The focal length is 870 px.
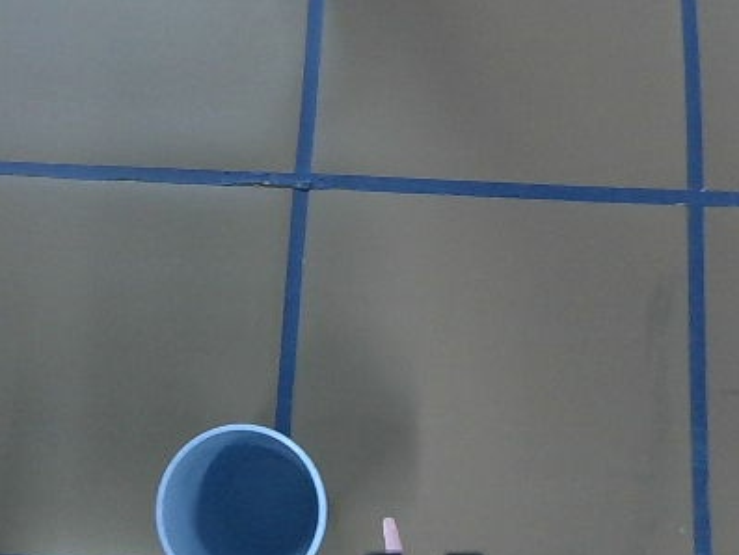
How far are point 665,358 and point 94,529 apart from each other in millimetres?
351

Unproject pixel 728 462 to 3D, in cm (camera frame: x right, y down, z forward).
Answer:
(20.8, 10.7, 50.2)

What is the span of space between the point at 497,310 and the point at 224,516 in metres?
0.201

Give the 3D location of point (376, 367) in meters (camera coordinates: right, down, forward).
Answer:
(0.004, 0.054, 0.516)

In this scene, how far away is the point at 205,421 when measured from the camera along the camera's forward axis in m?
0.512

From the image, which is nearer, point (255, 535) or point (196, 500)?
point (196, 500)

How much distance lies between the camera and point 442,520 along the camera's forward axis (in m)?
0.497

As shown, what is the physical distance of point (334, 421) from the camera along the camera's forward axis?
510mm

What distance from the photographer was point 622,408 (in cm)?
50.9

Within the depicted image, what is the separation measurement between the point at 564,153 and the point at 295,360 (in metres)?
0.211

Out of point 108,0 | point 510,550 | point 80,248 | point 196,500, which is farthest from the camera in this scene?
point 108,0

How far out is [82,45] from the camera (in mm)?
564

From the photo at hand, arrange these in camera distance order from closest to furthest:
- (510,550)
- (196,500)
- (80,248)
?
(196,500)
(510,550)
(80,248)

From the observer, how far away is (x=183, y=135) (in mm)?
550

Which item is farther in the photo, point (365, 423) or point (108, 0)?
point (108, 0)

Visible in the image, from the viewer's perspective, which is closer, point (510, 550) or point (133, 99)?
point (510, 550)

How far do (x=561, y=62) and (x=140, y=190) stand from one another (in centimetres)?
27.8

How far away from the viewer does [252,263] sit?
53.2 cm

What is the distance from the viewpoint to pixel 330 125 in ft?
1.804

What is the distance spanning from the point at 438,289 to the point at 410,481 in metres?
0.115

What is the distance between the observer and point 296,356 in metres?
0.519

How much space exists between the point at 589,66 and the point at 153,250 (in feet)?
0.978

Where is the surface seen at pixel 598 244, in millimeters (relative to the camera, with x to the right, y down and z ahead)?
(139, -20, 530)
